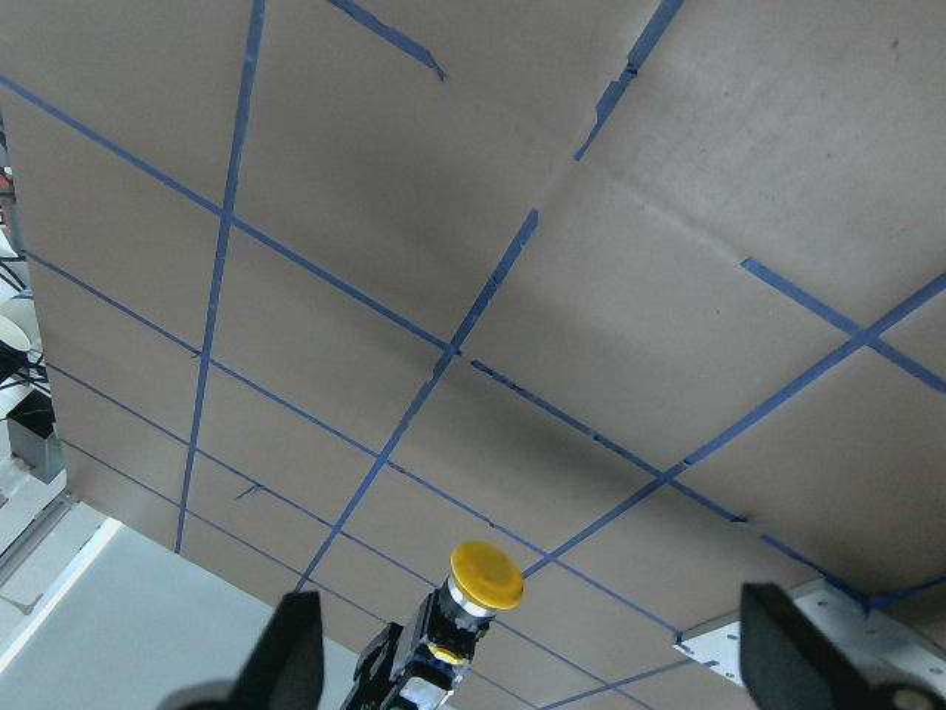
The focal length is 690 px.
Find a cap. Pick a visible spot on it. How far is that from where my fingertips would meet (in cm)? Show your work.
Where the fingertips would meet: at (526, 602), depth ~ 16.0 cm
Cap: at (485, 574), depth ~ 43.7 cm
Ahead = object depth - fingertip depth = 43.7 - 16.0 = 27.7 cm
Right of the fingertips ~ -0.6 cm
Down from the fingertips ~ 8.2 cm
Straight-line distance = sqrt(ahead**2 + right**2 + down**2) = sqrt(27.7**2 + (-0.6)**2 + 8.2**2) = 28.9 cm
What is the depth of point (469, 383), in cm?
66.7
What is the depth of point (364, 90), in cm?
48.9
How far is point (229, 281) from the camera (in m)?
0.694
